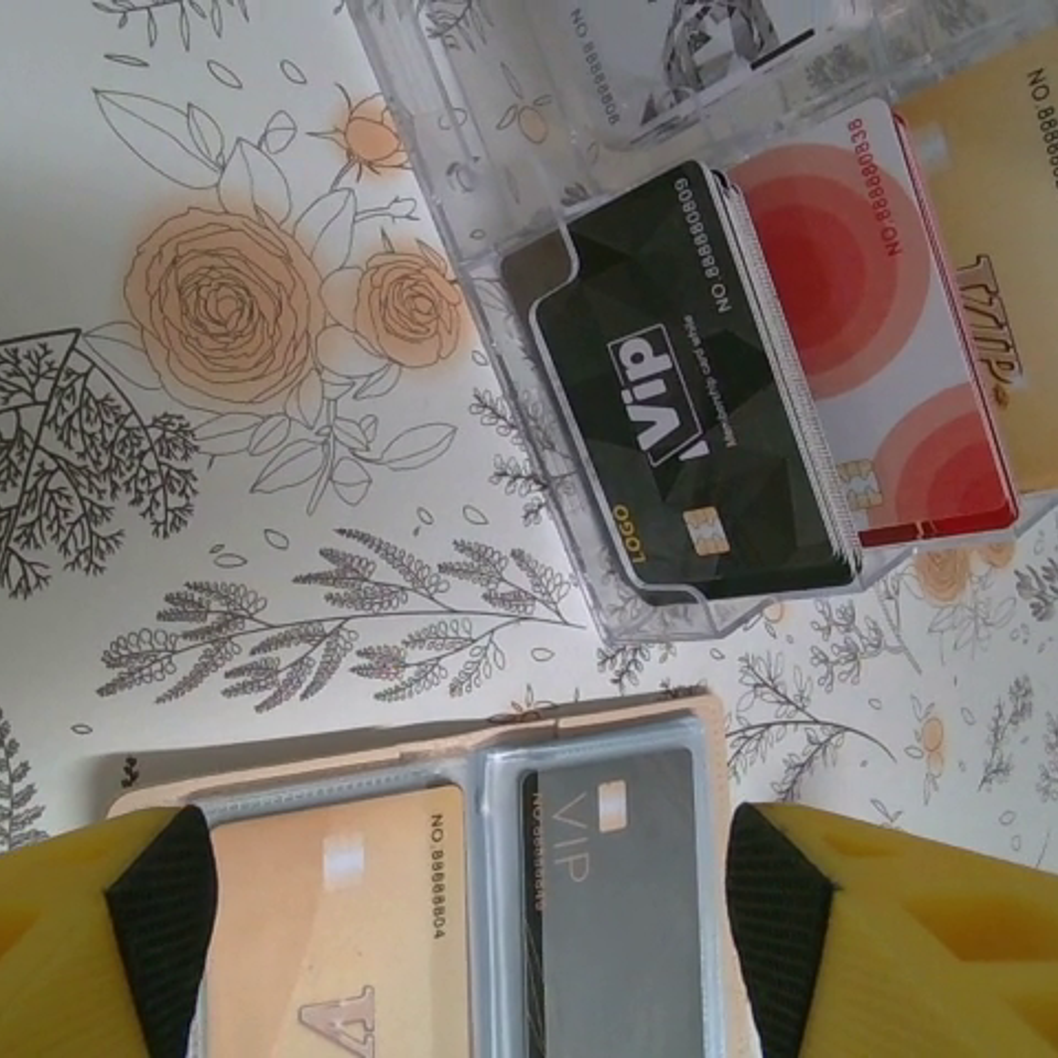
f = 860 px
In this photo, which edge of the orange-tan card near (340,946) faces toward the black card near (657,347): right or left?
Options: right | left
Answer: right
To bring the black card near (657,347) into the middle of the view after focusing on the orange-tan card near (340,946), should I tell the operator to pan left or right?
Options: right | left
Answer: right
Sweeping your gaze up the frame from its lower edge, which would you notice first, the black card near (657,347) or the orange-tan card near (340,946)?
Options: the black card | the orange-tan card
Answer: the orange-tan card
